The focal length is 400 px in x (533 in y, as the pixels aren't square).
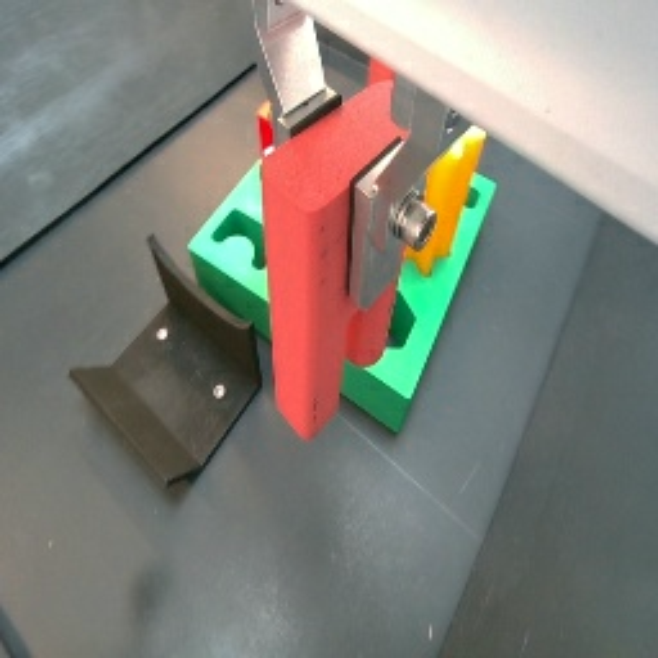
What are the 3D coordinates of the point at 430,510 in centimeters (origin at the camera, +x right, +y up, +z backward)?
(8.9, -11.1, -32.6)

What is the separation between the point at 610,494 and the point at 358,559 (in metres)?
0.18

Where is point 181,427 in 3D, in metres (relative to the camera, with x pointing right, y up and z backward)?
(-0.120, -0.064, -0.344)

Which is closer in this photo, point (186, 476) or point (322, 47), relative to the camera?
point (186, 476)

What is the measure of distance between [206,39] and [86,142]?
203 millimetres

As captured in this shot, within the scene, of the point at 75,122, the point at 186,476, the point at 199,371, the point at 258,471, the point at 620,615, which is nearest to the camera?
the point at 620,615

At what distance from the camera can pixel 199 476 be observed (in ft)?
1.09

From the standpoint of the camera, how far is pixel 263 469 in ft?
1.11

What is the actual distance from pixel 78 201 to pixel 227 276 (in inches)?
9.16

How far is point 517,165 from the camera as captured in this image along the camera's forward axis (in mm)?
520

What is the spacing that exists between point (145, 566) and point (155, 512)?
0.03 metres

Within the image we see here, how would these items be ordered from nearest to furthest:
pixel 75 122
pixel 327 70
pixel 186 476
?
pixel 186 476 → pixel 75 122 → pixel 327 70

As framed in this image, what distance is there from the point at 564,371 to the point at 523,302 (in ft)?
0.25

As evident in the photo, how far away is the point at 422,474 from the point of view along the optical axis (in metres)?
0.34

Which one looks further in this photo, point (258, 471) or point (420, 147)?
point (258, 471)

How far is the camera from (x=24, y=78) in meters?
0.43

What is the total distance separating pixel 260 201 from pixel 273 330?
270mm

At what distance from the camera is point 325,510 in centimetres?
32.4

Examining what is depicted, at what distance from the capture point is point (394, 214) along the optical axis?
4.52 inches

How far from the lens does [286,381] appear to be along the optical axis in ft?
0.56

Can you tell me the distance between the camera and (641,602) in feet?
0.73

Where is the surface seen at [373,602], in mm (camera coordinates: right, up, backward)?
(39, -152, -296)

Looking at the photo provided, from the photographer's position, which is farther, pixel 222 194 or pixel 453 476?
pixel 222 194
